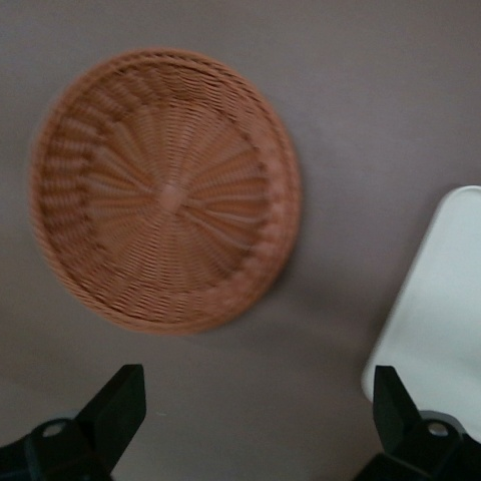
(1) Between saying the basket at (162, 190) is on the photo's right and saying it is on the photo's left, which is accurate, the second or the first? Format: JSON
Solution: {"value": "the second"}
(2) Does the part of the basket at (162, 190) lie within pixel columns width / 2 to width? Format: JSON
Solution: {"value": "no"}
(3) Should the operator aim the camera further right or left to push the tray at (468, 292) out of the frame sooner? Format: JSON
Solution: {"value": "left"}
